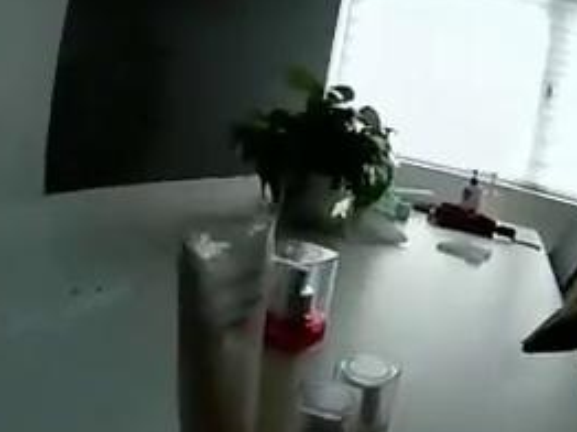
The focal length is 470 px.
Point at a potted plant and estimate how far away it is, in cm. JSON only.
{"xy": [320, 153], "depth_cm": 100.2}
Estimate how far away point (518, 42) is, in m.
2.118
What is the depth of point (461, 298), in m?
0.754
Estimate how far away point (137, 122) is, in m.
2.941
